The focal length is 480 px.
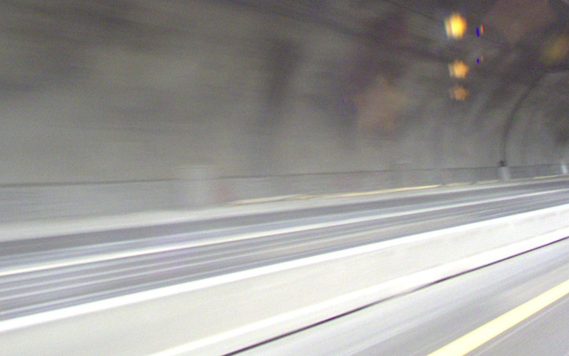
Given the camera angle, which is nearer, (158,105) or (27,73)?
(27,73)

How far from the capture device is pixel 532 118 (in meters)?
28.5

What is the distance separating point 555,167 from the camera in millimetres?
32017

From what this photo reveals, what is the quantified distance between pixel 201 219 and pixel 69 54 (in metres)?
4.32

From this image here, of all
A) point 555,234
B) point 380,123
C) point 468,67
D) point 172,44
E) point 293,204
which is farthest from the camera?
point 468,67

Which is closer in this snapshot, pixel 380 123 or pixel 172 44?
pixel 172 44

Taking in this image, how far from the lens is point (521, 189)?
19.6 m

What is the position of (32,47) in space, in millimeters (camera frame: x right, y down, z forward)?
(-4973, -2470, 8890)

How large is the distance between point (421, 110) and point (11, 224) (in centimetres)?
1591

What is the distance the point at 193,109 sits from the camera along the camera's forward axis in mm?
12146

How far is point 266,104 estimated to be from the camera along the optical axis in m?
13.9

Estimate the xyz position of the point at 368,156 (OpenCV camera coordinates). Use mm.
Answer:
(3011, -762, 17838)

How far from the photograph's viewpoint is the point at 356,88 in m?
16.4

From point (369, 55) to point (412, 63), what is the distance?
8.74 ft

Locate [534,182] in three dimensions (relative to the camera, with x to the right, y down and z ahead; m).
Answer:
(11.99, 0.15, 24.54)

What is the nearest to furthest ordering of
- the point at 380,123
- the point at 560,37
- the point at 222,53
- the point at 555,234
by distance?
1. the point at 555,234
2. the point at 222,53
3. the point at 380,123
4. the point at 560,37

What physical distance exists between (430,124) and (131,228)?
602 inches

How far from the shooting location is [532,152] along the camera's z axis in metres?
29.4

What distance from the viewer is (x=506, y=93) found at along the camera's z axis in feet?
79.5

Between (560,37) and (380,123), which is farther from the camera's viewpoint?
(560,37)

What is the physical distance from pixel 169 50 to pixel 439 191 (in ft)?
37.7

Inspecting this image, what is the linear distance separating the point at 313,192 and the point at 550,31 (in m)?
13.8

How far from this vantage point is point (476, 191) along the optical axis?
1874 centimetres
